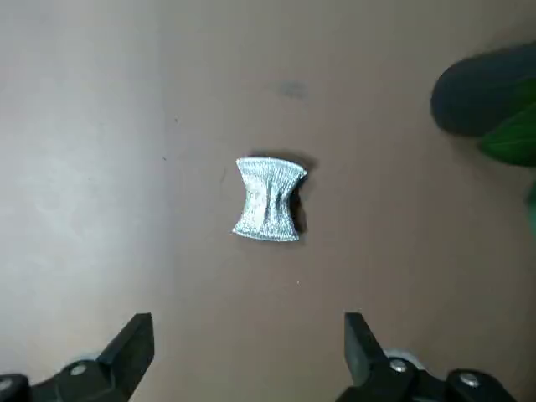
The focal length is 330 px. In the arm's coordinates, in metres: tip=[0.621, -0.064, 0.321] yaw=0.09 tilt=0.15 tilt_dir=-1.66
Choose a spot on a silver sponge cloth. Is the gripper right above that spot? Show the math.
Silver sponge cloth: pixel (269, 200)
Spot straight below the gripper: (269, 186)
Error right in the picture ~ 0.000 m
Error up in the picture ~ -0.020 m
Picture right, in the arm's axes = (cos(yaw), sin(yaw)) = (cos(0.09), sin(0.09)) = (0.996, 0.090)
Picture up, in the arm's axes = (-sin(yaw), cos(yaw)) = (-0.090, 0.996)
Move = error right * picture right + error up * picture up = 0.000 * (0.996, 0.090) + (-0.020) * (-0.090, 0.996) = (0.002, -0.020) m
Goal = tip + move = (0.621, -0.064) + (0.002, -0.020) = (0.623, -0.084) m
Distance to move = sqrt(0.002**2 + (-0.020)**2) = 0.02010 m
Lined up (within 0.02 m)? 0.02010 >= 0.02, so no
